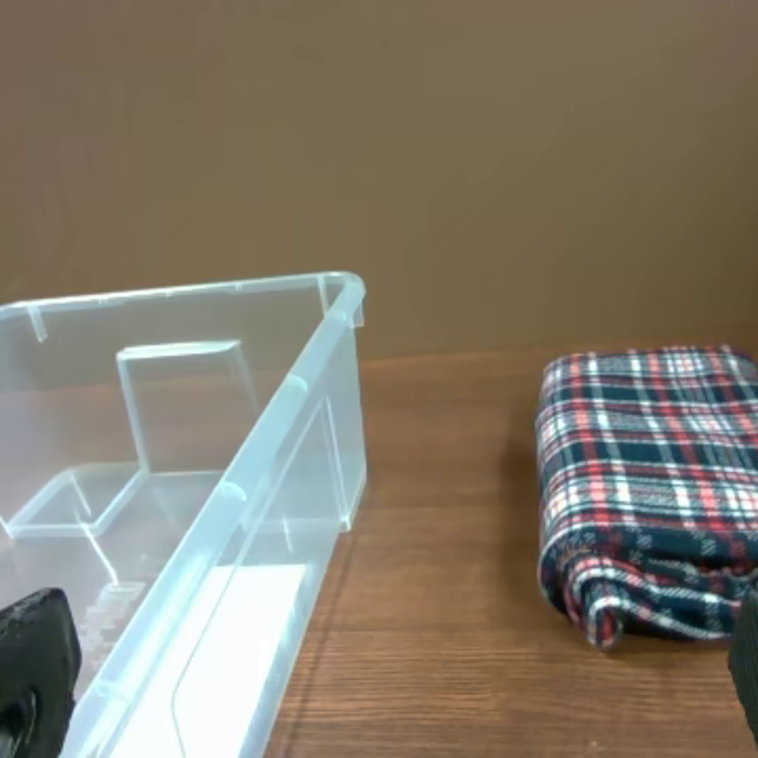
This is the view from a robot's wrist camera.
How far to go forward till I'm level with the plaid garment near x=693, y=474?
8.7 inches
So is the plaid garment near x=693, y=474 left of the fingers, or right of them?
Right
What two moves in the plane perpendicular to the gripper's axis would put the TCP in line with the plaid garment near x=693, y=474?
Right by 5.4 inches and down by 4.6 inches
